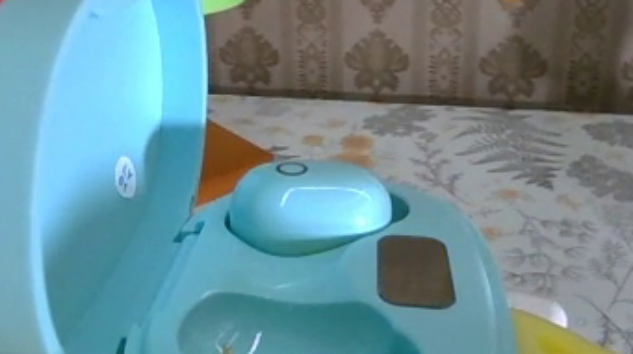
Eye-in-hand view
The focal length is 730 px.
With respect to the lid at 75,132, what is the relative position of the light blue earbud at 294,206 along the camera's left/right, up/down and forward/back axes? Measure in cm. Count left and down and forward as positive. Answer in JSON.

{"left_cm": -2.2, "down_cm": 1.0, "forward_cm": 1.5}

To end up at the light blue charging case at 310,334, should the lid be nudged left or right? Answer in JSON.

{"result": "right"}

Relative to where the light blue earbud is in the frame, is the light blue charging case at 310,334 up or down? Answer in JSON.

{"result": "down"}

